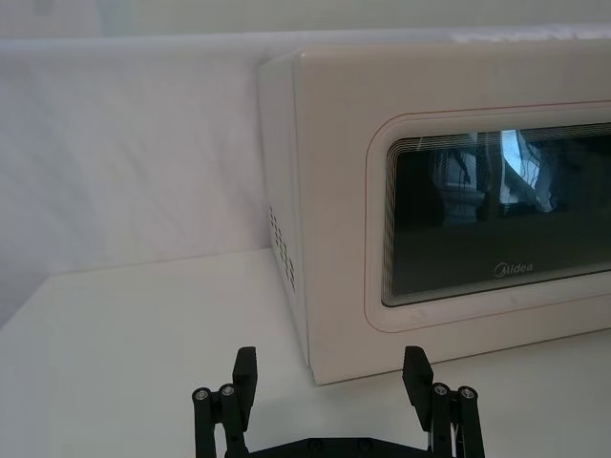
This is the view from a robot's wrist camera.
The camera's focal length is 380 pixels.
- Tell me how far into the scene the door at [497, 219] sits, measured from the camera.
- 28.1 cm
- Tell me how far into the scene pixel [247, 176] sits, measured from the camera.
- 52.7 cm
- Tell me how far into the scene pixel [275, 23] sits, measured from the camera.
- 55.2 cm
- Tell me how far into the scene pixel [510, 222] sits, measured from the camera.
- 28.4 cm
- Tell me how far into the scene pixel [234, 84] sits, measured from the camera.
- 47.5 cm
